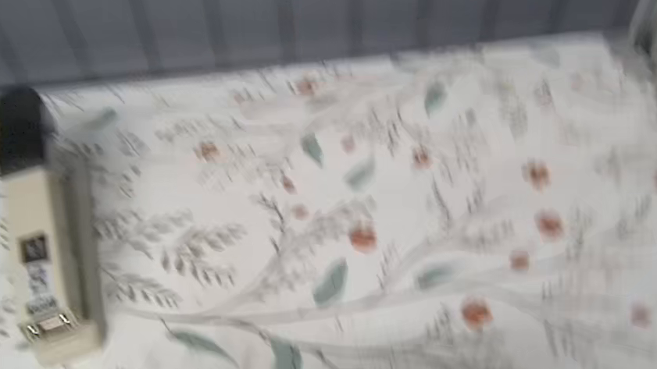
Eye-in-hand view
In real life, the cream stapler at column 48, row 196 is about 6.2 inches long.
